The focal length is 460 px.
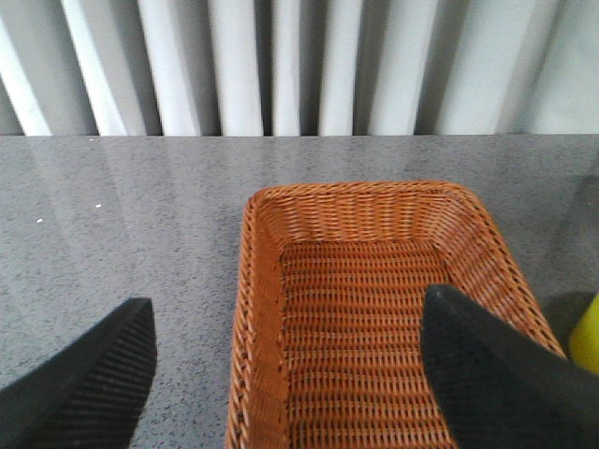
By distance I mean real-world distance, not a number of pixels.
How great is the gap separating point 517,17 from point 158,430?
606 mm

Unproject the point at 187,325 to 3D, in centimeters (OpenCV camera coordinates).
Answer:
(-10.7, 11.6, 44.0)

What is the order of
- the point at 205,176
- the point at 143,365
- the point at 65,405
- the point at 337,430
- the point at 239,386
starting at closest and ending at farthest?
the point at 65,405 < the point at 143,365 < the point at 239,386 < the point at 337,430 < the point at 205,176

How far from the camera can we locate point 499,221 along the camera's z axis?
0.553 metres

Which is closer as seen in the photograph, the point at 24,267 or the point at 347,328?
the point at 347,328

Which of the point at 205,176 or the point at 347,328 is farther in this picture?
the point at 205,176

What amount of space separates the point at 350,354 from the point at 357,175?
0.927 ft

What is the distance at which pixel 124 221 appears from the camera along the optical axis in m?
0.552

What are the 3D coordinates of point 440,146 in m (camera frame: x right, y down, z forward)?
(0.207, -0.085, 0.680)

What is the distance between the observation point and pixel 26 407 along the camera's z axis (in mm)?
67

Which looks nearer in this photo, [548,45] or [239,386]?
[239,386]

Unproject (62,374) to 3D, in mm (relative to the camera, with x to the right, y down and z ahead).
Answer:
(-39, 28, 75)

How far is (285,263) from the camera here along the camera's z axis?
0.483 meters

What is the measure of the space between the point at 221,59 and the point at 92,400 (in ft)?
1.997

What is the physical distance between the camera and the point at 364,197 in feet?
1.627

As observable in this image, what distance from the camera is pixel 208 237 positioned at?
531 mm

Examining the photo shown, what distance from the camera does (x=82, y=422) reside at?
7.4 centimetres

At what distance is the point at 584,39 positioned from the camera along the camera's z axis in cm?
61.9

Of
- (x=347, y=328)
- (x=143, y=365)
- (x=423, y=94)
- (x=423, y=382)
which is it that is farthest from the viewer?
(x=423, y=94)

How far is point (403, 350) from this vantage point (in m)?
0.400

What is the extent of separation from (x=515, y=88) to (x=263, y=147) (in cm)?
36.8

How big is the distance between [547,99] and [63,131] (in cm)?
72.5

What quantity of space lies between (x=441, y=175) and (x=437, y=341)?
55.1cm
